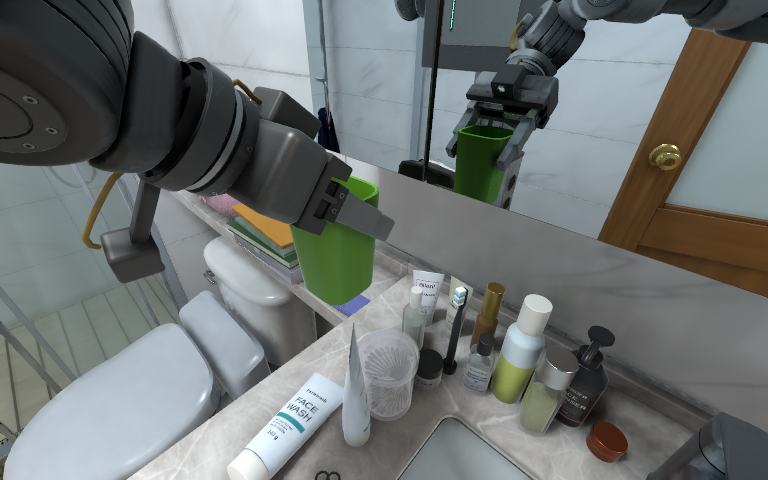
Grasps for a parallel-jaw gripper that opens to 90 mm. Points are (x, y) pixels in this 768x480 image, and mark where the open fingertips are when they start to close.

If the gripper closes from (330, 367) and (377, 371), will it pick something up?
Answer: Yes

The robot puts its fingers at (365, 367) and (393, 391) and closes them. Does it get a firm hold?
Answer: No

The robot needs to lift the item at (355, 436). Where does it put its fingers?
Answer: [[332, 384], [369, 355]]

